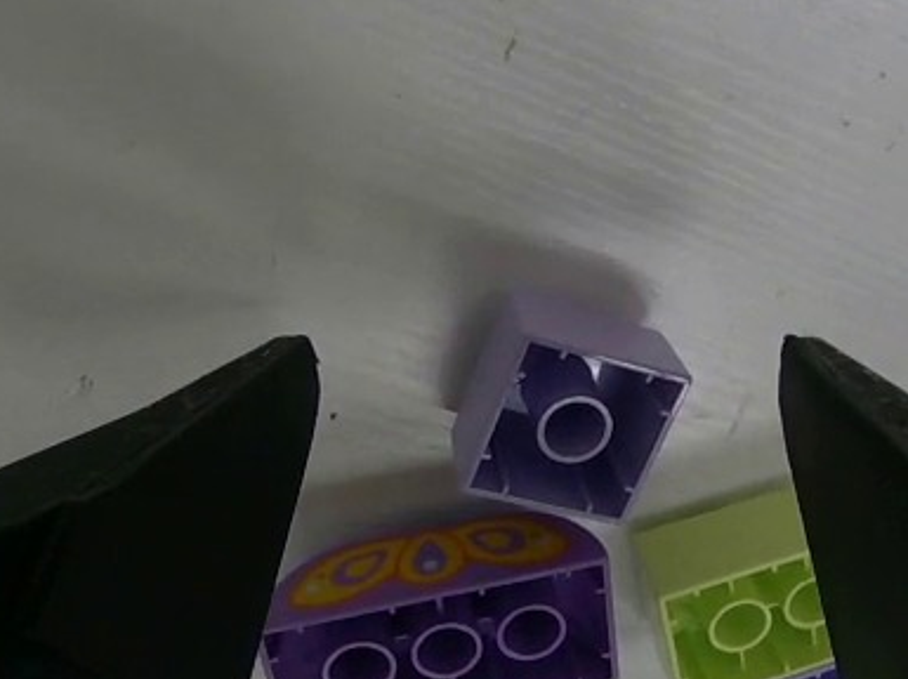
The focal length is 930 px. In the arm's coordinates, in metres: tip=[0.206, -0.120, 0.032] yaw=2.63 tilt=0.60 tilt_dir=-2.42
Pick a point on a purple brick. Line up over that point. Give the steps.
Purple brick: pixel (574, 397)
Spot straight below the gripper: (534, 341)
Error right in the picture: about 0.006 m
Error up in the picture: about -0.009 m
Picture right, in the arm's axes = (cos(yaw), sin(yaw)) = (cos(2.63), sin(2.63)) = (-0.872, 0.490)
Picture up, in the arm's axes = (-sin(yaw), cos(yaw)) = (-0.490, -0.872)
Move = error right * picture right + error up * picture up = 0.006 * (-0.872, 0.490) + (-0.009) * (-0.490, -0.872) = (-0.001, 0.011) m
Goal = tip + move = (0.206, -0.120) + (-0.001, 0.011) = (0.205, -0.109) m
Distance to move = sqrt((-0.001)^2 + 0.011^2) = 0.011 m
Lined up before the move (within 0.02 m)? 0.011 < 0.02, so yes
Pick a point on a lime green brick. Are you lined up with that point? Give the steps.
Lime green brick: pixel (729, 583)
Spot straight below the gripper: (534, 341)
Error right in the picture: about 0.039 m
Error up in the picture: about -0.056 m
Picture right, in the arm's axes = (cos(yaw), sin(yaw)) = (cos(2.63), sin(2.63)) = (-0.872, 0.490)
Picture up, in the arm's axes = (-sin(yaw), cos(yaw)) = (-0.490, -0.872)
Move = error right * picture right + error up * picture up = 0.039 * (-0.872, 0.490) + (-0.056) * (-0.490, -0.872) = (-0.007, 0.068) m
Goal = tip + move = (0.206, -0.120) + (-0.007, 0.068) = (0.199, -0.052) m
Distance to move = sqrt((-0.007)^2 + 0.068^2) = 0.068 m
Lined up (within 0.02 m)? 0.068 >= 0.02, so no
